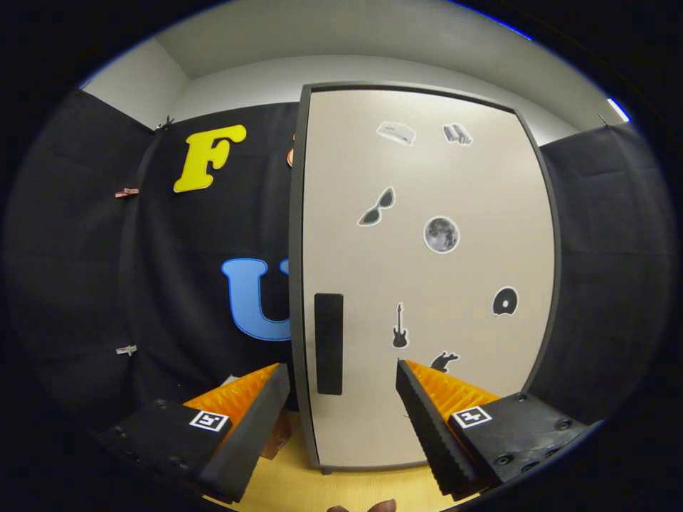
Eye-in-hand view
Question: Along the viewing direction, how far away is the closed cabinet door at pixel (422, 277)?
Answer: approx. 25.5 centimetres

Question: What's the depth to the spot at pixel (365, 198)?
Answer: approx. 26.3 centimetres

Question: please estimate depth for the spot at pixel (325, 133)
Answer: approx. 27.0 centimetres

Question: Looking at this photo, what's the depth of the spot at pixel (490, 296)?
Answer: approx. 24.8 centimetres

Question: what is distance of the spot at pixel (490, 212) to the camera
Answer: approx. 25.0 centimetres

